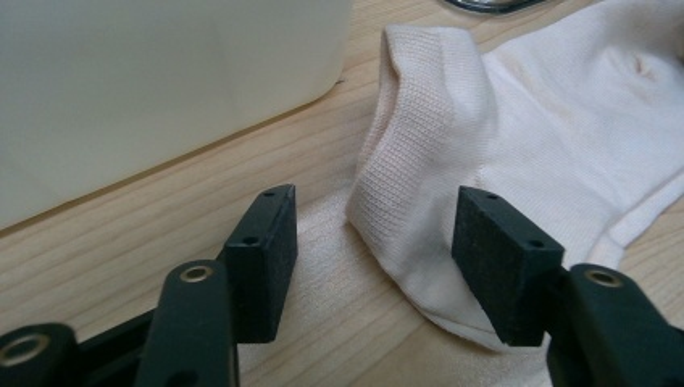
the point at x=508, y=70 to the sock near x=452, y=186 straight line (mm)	75
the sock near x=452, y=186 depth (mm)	99
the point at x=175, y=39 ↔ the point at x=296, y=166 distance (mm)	55
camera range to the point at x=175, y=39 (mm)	85
